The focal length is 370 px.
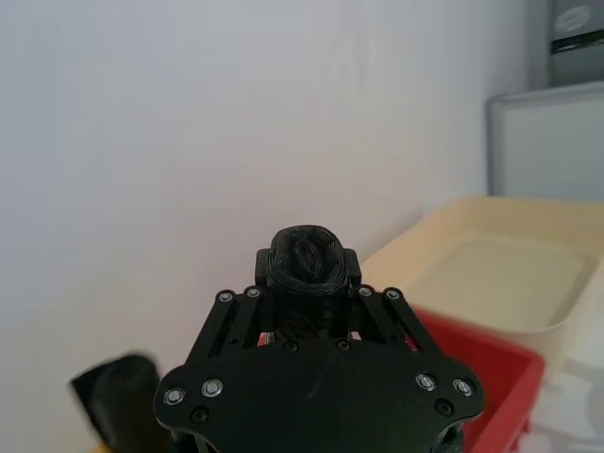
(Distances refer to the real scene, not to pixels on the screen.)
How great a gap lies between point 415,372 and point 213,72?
0.36 m

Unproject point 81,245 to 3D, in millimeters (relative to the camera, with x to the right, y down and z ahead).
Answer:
(-184, 15, 308)

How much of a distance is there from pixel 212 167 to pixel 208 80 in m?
0.09

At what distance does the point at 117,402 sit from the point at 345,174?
429 mm

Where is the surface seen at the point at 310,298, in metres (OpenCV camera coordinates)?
(0.004, 0.029, 0.154)

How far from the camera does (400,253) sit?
0.58 meters

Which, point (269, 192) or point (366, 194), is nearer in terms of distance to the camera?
point (269, 192)

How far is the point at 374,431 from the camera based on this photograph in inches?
3.65

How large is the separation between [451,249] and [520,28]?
0.59 metres

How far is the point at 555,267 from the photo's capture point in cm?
58.8

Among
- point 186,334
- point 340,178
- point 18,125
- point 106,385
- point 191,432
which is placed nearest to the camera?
point 191,432

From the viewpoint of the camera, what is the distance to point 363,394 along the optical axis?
103 millimetres

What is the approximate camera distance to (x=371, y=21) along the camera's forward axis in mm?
530

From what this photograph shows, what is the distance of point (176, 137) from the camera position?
359mm

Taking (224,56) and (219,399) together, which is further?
(224,56)

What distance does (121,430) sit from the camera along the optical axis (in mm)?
163

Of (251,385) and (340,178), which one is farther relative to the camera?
(340,178)

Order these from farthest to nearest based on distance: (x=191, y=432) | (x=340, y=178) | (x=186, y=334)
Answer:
(x=340, y=178), (x=186, y=334), (x=191, y=432)

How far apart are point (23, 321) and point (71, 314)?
1.29 inches

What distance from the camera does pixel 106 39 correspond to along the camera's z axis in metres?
0.31

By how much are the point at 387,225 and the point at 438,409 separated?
53.6 cm

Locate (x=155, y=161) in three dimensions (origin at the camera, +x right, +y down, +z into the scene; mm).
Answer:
(-136, -62, 346)

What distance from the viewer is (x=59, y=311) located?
302 mm
